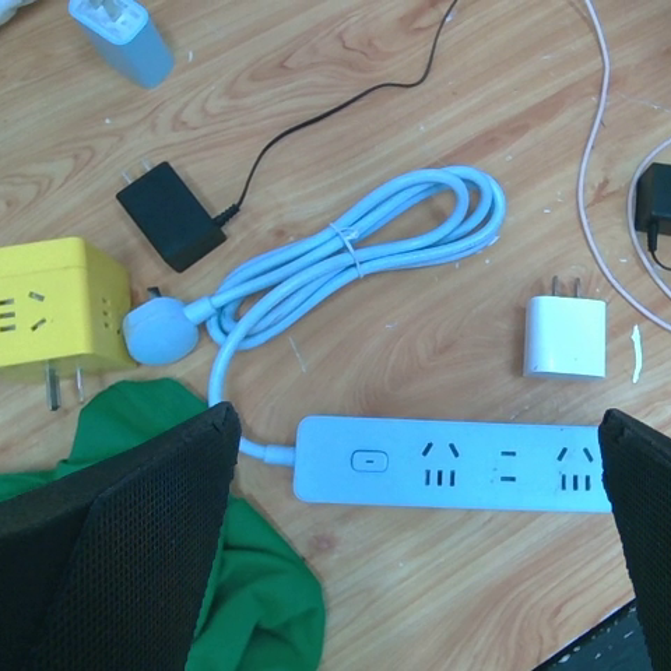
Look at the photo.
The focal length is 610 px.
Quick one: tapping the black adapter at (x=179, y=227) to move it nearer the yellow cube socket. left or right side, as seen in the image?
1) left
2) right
2) right
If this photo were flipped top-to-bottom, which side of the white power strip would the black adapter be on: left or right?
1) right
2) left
2) left
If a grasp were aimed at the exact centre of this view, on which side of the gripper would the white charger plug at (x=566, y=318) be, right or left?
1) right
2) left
1) right
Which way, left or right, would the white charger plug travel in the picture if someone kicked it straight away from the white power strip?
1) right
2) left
1) right
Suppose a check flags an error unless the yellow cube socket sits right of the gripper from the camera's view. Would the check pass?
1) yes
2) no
2) no
